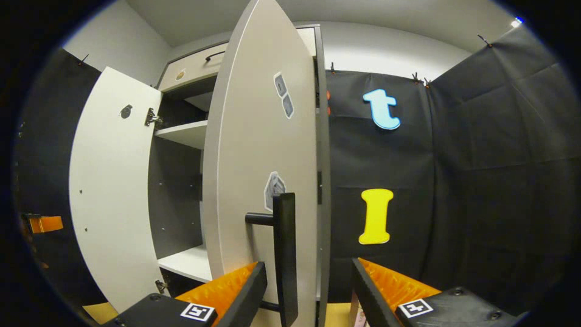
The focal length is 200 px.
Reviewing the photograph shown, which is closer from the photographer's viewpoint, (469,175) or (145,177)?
(145,177)

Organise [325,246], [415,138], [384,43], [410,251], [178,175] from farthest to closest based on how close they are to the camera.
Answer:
[384,43], [415,138], [410,251], [178,175], [325,246]

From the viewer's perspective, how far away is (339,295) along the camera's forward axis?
779 millimetres

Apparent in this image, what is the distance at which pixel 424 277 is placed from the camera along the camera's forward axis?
698 mm

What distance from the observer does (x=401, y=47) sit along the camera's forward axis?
1128 millimetres

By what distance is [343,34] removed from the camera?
1.190m

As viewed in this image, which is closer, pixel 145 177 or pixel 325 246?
pixel 325 246

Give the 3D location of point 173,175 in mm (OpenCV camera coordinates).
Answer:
(-401, 38, 581)

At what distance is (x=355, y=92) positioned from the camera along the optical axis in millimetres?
995

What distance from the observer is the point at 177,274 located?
0.489 m

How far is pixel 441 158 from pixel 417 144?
0.166 metres

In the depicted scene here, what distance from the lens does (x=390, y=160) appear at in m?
0.882

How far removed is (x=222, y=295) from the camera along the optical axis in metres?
0.084

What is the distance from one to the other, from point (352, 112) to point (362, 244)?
77.2 cm

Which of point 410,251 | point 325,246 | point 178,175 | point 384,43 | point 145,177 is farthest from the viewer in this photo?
point 384,43

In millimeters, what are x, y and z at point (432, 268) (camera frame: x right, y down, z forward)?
(749, 623, 677)

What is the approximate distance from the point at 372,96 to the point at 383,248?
92.2cm

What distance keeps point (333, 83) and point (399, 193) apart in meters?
0.778

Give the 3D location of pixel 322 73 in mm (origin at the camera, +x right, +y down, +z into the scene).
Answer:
(67, -224, 380)

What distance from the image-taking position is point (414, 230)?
2.583 ft

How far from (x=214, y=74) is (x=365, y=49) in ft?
3.979

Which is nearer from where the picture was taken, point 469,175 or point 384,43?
point 469,175

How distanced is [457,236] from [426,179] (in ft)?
1.246
